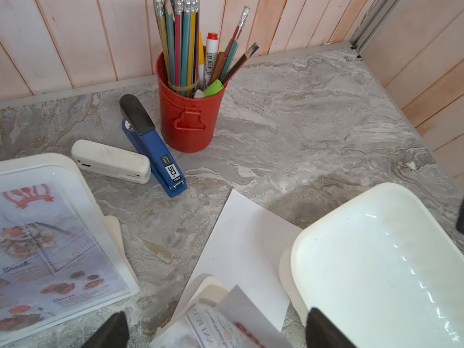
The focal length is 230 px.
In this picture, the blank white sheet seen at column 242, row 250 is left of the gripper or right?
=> Right
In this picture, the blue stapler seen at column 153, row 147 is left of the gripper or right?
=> Left
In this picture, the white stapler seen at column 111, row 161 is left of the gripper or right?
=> Left
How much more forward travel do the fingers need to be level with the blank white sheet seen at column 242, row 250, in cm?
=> Around 19.5 cm
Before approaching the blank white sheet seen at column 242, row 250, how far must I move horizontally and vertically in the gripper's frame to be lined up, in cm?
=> Right: 3.7 cm and down: 13.5 cm
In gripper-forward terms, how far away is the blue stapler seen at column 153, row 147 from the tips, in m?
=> Around 0.244 m
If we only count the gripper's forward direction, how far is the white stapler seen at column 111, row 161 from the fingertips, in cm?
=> Around 22.6 cm
